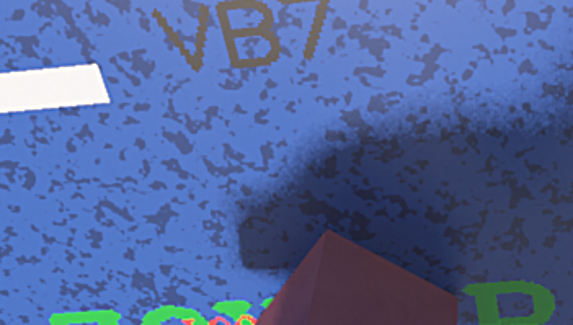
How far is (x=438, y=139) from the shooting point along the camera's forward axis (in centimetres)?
15.4

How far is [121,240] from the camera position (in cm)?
17.6

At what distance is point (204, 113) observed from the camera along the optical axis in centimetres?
15.9

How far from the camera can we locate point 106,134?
16.4 cm
